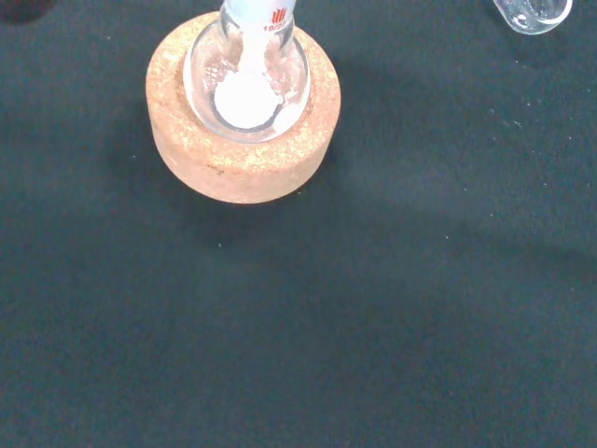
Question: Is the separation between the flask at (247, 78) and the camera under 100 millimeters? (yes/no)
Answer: no

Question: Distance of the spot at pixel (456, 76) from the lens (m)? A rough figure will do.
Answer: The spot at pixel (456, 76) sits about 0.29 meters away.

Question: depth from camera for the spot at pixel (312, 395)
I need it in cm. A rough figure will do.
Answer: Approximately 22 centimeters.

